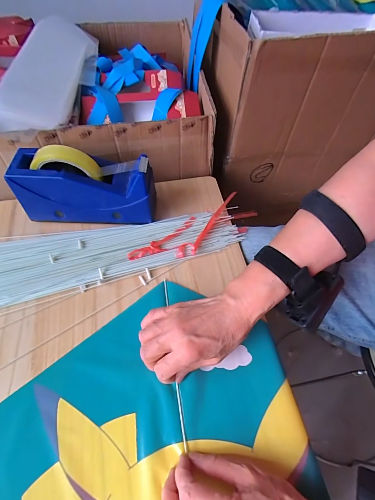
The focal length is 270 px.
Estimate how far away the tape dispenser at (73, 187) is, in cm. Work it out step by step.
Edges: (6, 183), (154, 187)
Physical size ~ 22.4 cm
Apparent size = sqrt((154 - 6)**2 + (187 - 183)**2) = 148 px
Distance = focal length * physical size / apparent size = 270 * 22.4 / 148 = 40.9 cm
